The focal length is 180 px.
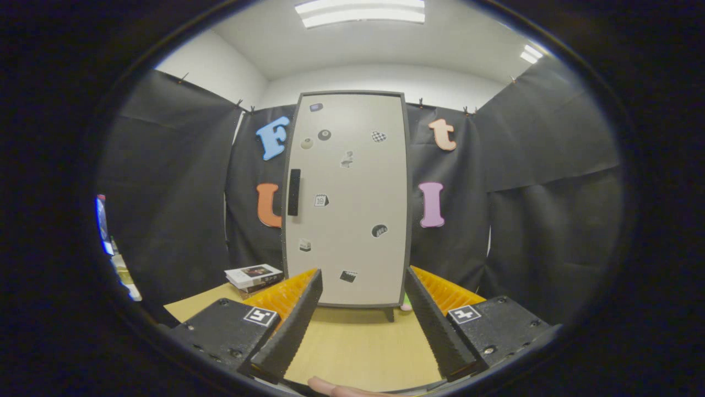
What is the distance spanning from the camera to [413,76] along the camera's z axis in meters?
1.424

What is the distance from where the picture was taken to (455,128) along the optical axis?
101.9 cm

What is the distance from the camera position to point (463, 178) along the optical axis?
1006 mm

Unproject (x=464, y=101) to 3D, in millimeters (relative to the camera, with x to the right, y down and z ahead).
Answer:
(1100, -1240, 1320)

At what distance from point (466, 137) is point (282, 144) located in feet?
4.091

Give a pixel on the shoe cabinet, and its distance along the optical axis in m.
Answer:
(347, 198), 0.504 m

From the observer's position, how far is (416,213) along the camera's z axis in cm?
100.2

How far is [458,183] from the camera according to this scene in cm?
100.4

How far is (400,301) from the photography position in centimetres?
50.2

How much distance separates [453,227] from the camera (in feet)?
3.249

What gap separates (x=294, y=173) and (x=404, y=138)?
0.347 metres

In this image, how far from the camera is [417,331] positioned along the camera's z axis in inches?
16.95

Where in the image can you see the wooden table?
(352, 342)

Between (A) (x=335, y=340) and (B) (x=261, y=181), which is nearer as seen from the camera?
(A) (x=335, y=340)

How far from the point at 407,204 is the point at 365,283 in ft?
0.991

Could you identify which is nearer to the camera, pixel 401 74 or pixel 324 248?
pixel 324 248

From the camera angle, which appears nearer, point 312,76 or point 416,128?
point 416,128

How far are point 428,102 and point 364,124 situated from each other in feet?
3.342

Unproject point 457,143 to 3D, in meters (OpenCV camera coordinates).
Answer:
(0.670, -0.479, 1.010)
